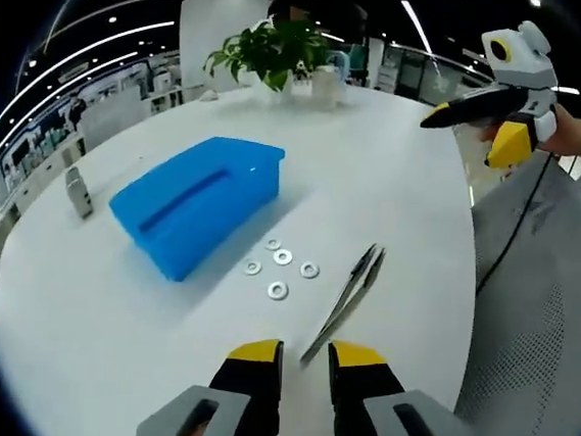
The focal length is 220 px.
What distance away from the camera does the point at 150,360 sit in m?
0.11

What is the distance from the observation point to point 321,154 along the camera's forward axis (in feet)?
1.11

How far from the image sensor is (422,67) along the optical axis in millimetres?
3637

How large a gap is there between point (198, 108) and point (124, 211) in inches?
26.93

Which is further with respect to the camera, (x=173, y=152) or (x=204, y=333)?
(x=173, y=152)

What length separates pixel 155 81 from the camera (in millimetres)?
2277

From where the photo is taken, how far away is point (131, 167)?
34.7cm

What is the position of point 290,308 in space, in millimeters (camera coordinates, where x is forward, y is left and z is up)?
(147, 1, -66)

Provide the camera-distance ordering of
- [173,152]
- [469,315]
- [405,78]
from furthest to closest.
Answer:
1. [405,78]
2. [173,152]
3. [469,315]

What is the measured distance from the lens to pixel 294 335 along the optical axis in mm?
131

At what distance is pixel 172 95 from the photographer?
272.3 cm

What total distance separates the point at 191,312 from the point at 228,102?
0.81m

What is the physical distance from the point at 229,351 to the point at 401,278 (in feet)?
0.49

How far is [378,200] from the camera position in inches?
9.71

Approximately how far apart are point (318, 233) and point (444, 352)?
157 millimetres

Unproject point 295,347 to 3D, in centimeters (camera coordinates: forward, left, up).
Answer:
(12.4, -0.2, -8.6)

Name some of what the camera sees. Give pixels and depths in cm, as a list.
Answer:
- tweezers (327,329): 13.3 cm

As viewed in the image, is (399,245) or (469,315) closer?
(469,315)
